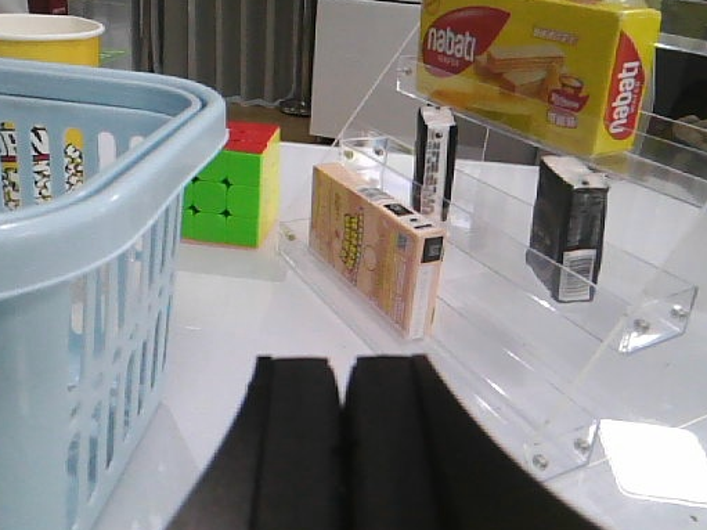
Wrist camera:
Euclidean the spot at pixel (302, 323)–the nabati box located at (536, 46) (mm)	254
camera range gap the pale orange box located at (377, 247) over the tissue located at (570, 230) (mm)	112
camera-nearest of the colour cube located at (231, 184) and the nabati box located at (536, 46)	nabati box
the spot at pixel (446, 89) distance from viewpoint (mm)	541
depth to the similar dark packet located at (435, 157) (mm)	487
